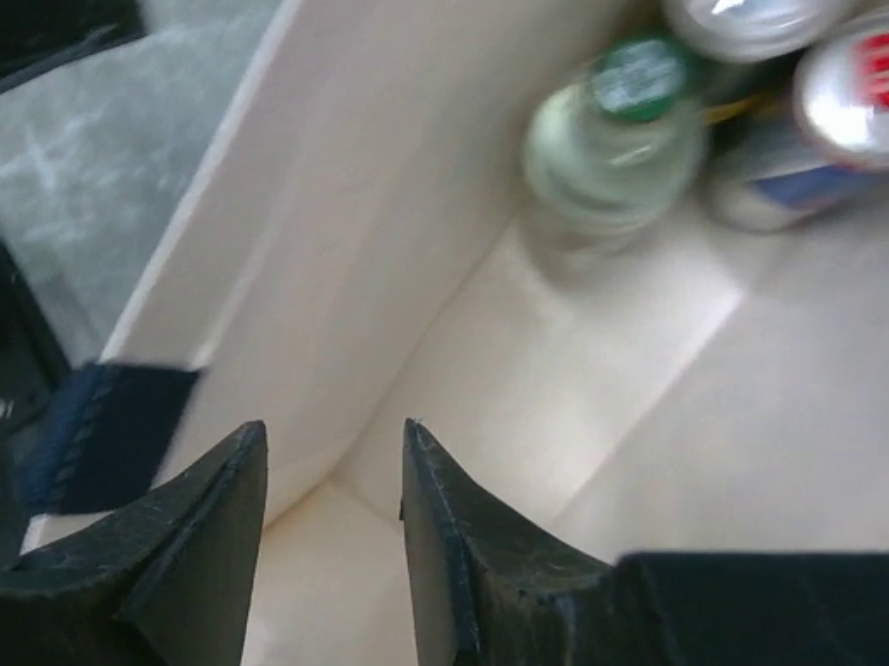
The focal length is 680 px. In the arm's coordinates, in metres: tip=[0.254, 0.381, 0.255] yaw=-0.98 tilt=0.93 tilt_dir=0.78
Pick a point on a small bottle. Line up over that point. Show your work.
Small bottle: at (619, 141)
Spot straight below the gripper: (457, 398)
Gap right in the image ≈ 0.070 m
Gap up in the image ≈ 0.089 m
Image right, in the arm's axes = (cos(yaw), sin(yaw)) = (cos(-0.98), sin(-0.98)) = (0.557, -0.830)
Image up, in the arm's axes = (-sin(yaw), cos(yaw)) = (0.830, 0.557)
Move = gap right × image right + gap up × image up = 0.070 × (0.557, -0.830) + 0.089 × (0.830, 0.557) = (0.113, -0.009) m
Goal = tip + move = (0.254, 0.381) + (0.113, -0.009) = (0.367, 0.372) m
Distance to move = √(0.113² + (-0.009)²) = 0.113 m
Lined up before the move (within 0.02 m)? 0.113 ≥ 0.02, so no
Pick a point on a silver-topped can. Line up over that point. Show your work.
Silver-topped can: at (812, 149)
Spot straight below the gripper: (457, 398)
Gap right in the image ≈ 0.135 m
Gap up in the image ≈ 0.090 m
Image right, in the arm's axes = (cos(yaw), sin(yaw)) = (cos(-0.98), sin(-0.98)) = (0.557, -0.830)
Image up, in the arm's axes = (-sin(yaw), cos(yaw)) = (0.830, 0.557)
Move = gap right × image right + gap up × image up = 0.135 × (0.557, -0.830) + 0.090 × (0.830, 0.557) = (0.150, -0.062) m
Goal = tip + move = (0.254, 0.381) + (0.150, -0.062) = (0.404, 0.319) m
Distance to move = √(0.150² + (-0.062)²) = 0.162 m
Lined up before the move (within 0.02 m)? 0.162 ≥ 0.02, so no
